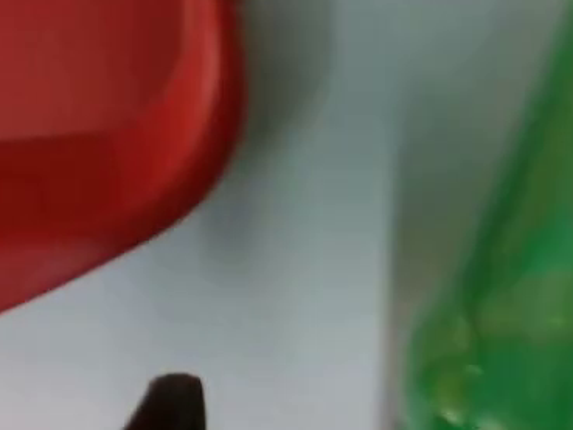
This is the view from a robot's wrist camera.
In camera coordinates, the spot at pixel column 152, row 332 has a depth of 161mm.
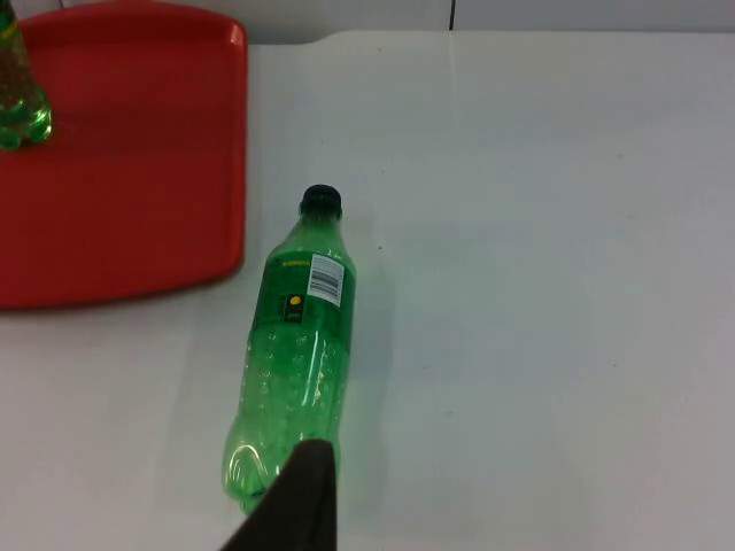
In camera coordinates, the spot at pixel column 395, row 46 has a depth of 706mm.
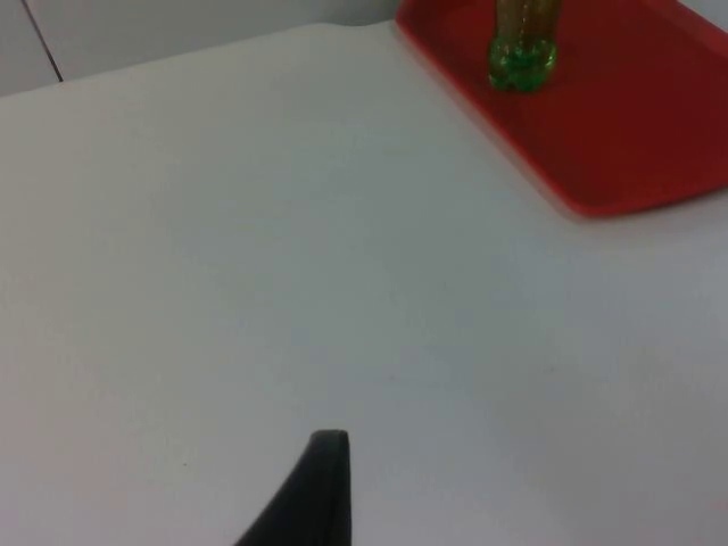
In camera coordinates, the spot at pixel column 306, row 404 has a depth of 449mm.
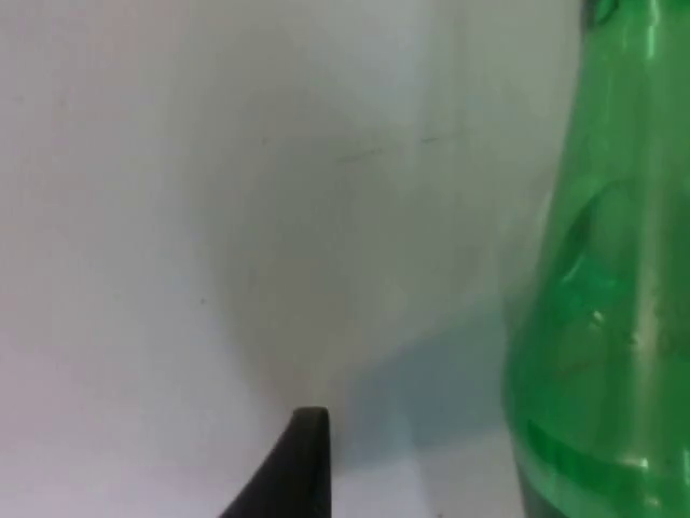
In camera coordinates, the spot at pixel column 458, row 442 has a depth of 127mm.
